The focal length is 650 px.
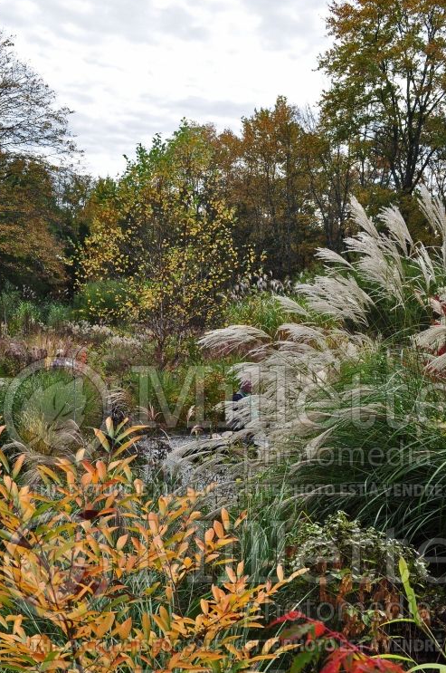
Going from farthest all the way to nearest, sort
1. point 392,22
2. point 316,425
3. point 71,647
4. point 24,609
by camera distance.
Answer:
point 392,22 > point 316,425 > point 24,609 > point 71,647

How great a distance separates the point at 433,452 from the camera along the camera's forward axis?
282 cm

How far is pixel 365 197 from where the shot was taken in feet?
52.3

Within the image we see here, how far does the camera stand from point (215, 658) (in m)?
1.47

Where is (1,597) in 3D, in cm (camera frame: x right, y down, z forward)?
(-50, 59, 142)

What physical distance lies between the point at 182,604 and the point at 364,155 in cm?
1647

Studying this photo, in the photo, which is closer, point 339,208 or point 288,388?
point 288,388

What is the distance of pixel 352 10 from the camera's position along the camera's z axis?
16297 mm

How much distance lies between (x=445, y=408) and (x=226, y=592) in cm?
136

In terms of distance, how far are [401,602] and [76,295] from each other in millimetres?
18951

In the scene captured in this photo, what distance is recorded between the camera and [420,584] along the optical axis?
96.3 inches

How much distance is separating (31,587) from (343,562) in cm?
154

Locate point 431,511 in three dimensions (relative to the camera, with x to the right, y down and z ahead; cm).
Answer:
(90, 76, 281)

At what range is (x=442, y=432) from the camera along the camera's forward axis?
118 inches

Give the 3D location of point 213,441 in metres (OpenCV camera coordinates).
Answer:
(-0.06, 0.63, 3.83)

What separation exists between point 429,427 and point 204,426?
149 inches

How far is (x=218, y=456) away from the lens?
343 centimetres

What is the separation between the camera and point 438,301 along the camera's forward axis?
13.7 ft

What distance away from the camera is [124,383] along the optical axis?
805 centimetres

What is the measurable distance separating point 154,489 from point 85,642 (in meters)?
2.05

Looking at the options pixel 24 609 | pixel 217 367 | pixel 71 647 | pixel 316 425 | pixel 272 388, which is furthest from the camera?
pixel 217 367

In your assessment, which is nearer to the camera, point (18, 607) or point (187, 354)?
point (18, 607)

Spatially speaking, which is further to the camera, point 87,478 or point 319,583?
point 319,583
